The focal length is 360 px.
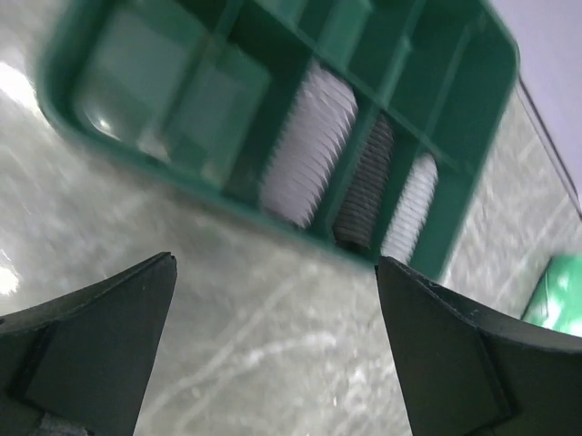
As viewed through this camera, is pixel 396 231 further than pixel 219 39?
Yes

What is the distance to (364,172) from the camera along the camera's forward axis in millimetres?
276

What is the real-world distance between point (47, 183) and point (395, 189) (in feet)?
0.831

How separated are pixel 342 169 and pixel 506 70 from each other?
0.625 ft

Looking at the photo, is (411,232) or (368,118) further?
(411,232)

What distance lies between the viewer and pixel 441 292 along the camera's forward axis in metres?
0.102

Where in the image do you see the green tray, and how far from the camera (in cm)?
(455, 173), 32.3 cm

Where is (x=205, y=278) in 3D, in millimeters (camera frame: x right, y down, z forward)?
(-66, 46, 282)

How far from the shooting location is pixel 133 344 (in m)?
0.110

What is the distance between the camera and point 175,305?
27.2 cm

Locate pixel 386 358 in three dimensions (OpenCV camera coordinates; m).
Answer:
(0.112, 0.159, 0.407)

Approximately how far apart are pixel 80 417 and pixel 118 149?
19.1 cm

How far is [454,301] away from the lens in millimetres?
94

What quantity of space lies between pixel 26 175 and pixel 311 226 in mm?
187

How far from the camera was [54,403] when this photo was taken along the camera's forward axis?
0.074 m

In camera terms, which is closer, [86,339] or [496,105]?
[86,339]

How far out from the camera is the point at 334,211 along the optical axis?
264 millimetres

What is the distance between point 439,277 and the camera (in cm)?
31.5
